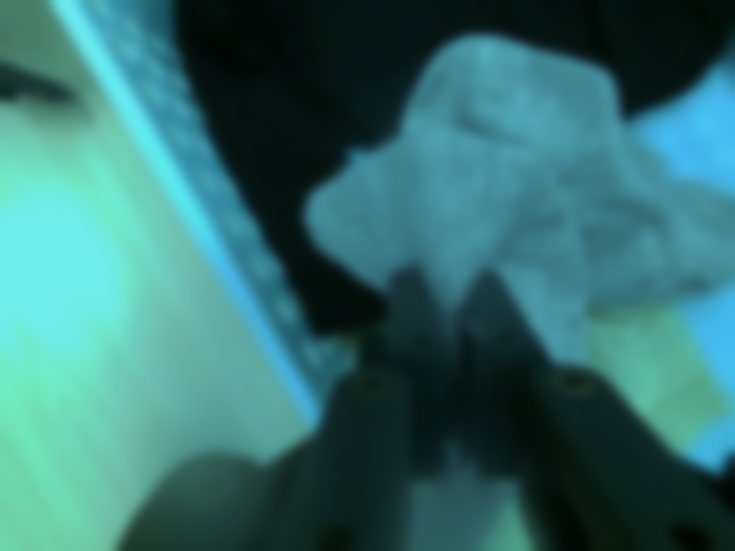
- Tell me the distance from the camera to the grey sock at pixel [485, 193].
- 0.119 metres
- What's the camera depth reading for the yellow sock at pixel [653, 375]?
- 0.196 metres
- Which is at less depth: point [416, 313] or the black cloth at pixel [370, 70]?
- point [416, 313]
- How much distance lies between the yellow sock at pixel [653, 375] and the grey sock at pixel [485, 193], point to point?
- 0.132 metres
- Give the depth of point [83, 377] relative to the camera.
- 0.231 metres
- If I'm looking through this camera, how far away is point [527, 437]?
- 0.077 metres
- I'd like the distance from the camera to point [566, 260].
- 0.129 metres
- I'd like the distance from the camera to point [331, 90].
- 0.203 metres
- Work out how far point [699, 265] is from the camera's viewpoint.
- 0.171 metres
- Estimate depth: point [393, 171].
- 0.128 metres
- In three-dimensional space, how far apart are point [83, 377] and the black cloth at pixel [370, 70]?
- 0.184 metres
